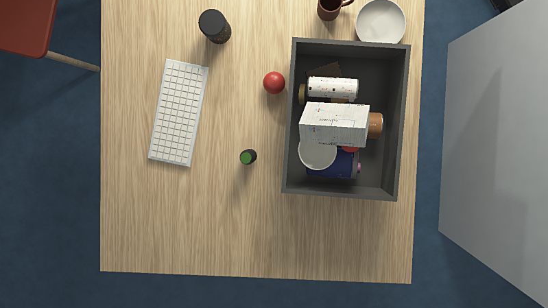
Measured point to point, the point at 531,186 and the can at 332,87 are 2.2 ft apart.
The bowl at 380,21 is more remote from the camera than the box at 335,124 by 0.7 ft.
Measured from the camera, the can at 332,87 is 3.6 ft away.
The segment joining the bowl at 380,21 and the box at 335,124 has a length of 1.4 ft.
